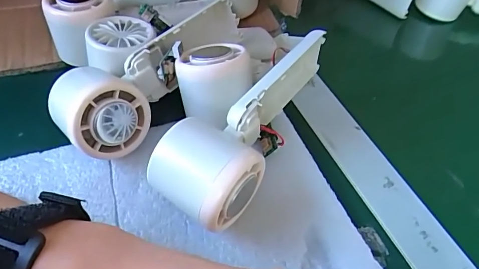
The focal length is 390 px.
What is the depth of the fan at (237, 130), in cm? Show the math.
Endpoints: (321, 30), (188, 215)
Real size: about 16.1 cm
Size in pixels = sqrt((321 - 188)^2 + (215 - 30)^2) = 228 px
Depth = focal length * real size / size in pixels = 390 * 16.1 / 228 = 27.5 cm
